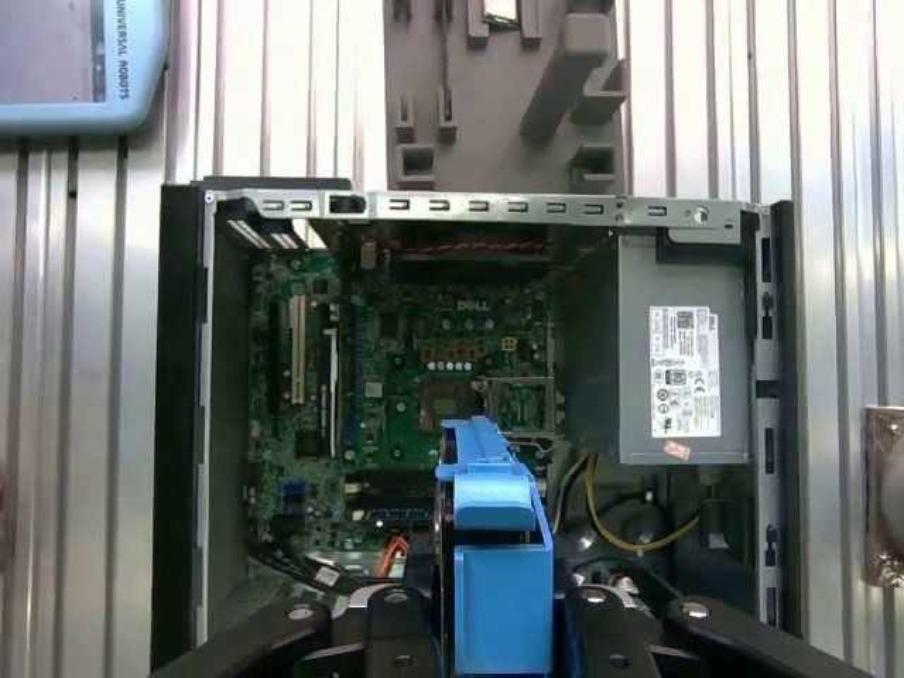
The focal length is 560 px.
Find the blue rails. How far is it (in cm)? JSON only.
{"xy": [495, 567], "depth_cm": 12.1}
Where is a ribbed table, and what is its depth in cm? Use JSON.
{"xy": [834, 283], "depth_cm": 51.1}
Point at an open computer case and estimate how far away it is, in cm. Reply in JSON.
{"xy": [185, 425], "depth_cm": 29.5}
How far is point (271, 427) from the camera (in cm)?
44.3
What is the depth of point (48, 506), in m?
0.45
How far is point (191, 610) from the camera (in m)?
0.29
